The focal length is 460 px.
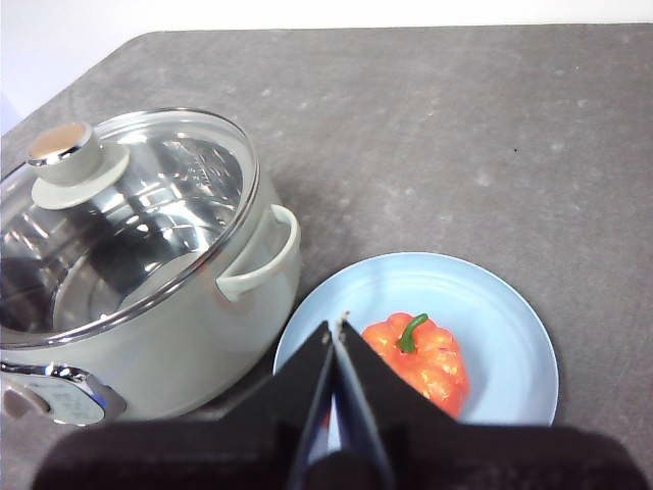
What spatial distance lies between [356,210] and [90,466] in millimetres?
434

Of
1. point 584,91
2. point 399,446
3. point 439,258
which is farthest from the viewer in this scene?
point 584,91

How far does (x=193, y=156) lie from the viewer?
409mm

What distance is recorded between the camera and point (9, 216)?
14.12 inches

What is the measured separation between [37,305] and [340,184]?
305 millimetres

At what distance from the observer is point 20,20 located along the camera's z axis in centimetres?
107.1

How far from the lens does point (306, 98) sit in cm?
64.9

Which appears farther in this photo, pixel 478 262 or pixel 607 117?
pixel 607 117

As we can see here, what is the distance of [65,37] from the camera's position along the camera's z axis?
105.7cm

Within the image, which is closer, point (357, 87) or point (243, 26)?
point (357, 87)

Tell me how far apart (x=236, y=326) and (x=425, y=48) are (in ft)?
1.752

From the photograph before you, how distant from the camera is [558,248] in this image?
0.397 meters

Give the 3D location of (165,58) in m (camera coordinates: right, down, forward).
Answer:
(-0.309, -0.339, 0.847)

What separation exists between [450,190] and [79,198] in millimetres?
332

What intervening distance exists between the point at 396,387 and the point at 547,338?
26.9 centimetres

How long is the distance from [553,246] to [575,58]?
315mm

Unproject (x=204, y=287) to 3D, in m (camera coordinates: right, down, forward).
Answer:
(-0.081, 0.027, 0.287)

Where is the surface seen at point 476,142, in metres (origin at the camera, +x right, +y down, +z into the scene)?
(0.158, -0.112, 0.511)

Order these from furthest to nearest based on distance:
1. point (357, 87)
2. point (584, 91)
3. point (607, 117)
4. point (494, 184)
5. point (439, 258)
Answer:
point (357, 87)
point (584, 91)
point (607, 117)
point (494, 184)
point (439, 258)

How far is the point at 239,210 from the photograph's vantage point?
30.3 cm

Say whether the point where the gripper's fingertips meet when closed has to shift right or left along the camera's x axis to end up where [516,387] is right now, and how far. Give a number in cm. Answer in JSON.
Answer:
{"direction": "right", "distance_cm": 12.8}

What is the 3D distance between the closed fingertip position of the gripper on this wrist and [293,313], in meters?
0.247

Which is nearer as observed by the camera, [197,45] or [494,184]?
[494,184]

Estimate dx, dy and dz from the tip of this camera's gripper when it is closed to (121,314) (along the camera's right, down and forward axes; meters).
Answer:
(-0.120, 0.014, 0.128)

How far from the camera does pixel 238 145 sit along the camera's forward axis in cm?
37.0

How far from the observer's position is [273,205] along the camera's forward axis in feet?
1.076

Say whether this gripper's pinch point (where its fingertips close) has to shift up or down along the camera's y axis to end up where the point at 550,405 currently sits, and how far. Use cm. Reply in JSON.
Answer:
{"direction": "down", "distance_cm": 7.7}
